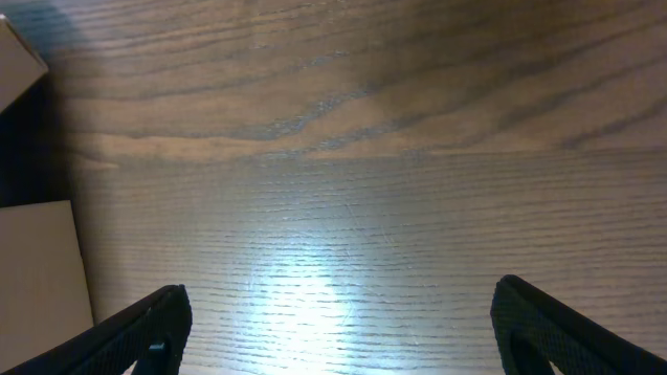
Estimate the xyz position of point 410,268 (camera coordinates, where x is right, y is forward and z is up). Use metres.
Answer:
(0.046, 0.203, -0.048)

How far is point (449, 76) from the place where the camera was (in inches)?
7.34

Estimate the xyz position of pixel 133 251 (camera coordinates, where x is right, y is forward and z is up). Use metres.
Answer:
(-0.147, 0.247, -0.047)

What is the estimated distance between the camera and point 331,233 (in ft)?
0.694

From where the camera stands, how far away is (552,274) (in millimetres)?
186

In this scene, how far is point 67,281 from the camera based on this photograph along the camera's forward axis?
240mm

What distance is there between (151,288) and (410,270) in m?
0.187

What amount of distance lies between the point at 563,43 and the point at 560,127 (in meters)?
0.042

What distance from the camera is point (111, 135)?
24.0 cm

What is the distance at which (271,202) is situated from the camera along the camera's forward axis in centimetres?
21.8

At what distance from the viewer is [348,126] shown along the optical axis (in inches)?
7.94

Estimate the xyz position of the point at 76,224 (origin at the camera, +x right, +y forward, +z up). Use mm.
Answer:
(-197, 256, -29)

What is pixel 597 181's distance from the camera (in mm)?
176

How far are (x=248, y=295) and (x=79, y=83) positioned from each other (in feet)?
0.641

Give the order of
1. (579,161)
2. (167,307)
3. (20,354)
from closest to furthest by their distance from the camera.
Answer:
(167,307) < (579,161) < (20,354)

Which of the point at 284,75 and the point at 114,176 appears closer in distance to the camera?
the point at 284,75

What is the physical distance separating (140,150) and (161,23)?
0.283ft

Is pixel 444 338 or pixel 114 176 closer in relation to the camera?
pixel 444 338

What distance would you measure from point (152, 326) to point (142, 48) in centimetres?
21.4

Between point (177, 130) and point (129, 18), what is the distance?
0.083 metres

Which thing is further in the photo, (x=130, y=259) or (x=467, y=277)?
(x=130, y=259)

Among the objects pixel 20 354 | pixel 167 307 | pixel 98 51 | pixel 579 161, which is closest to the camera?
pixel 167 307

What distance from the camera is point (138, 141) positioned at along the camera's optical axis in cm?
23.5
